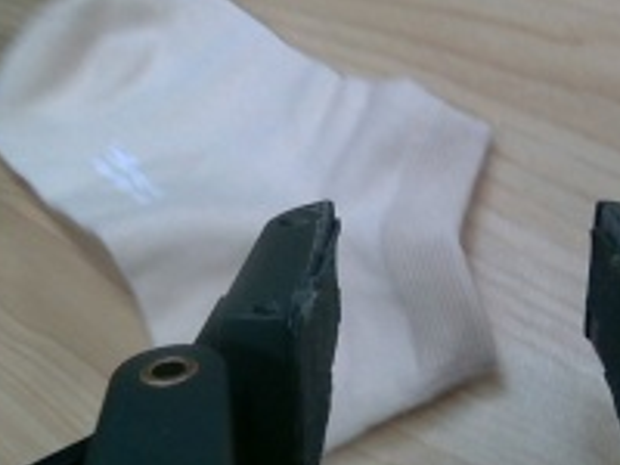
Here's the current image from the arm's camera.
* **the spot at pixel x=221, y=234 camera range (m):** 0.176
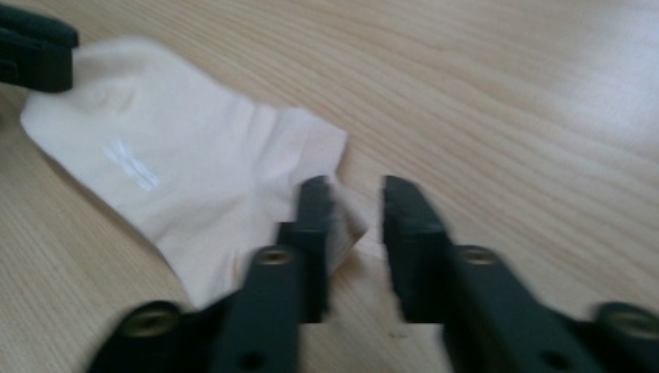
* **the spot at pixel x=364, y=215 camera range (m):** 0.133
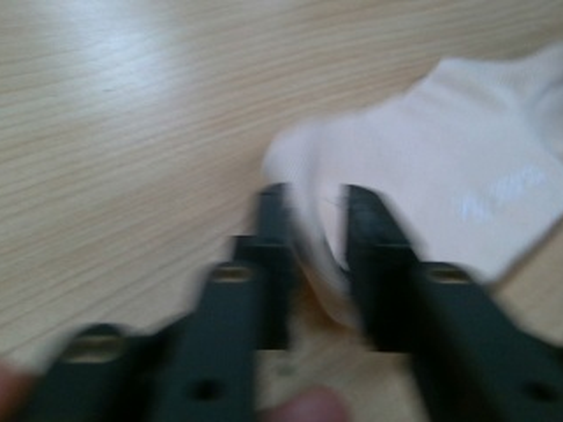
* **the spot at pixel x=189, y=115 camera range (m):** 0.154
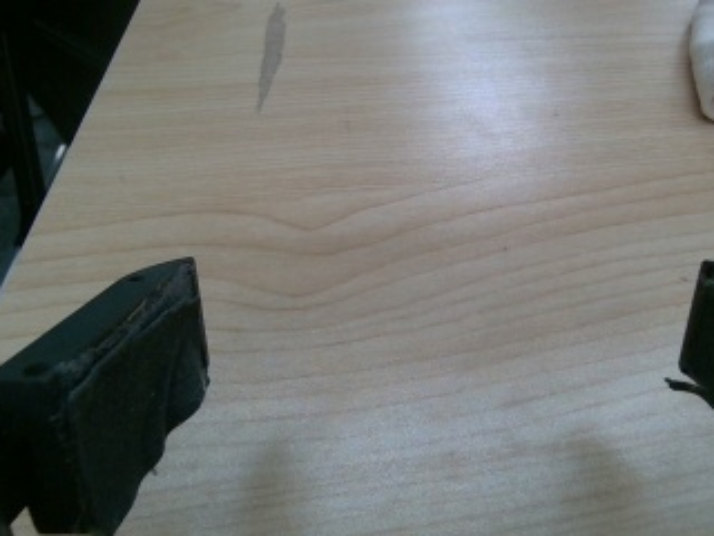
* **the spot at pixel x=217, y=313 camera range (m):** 0.128
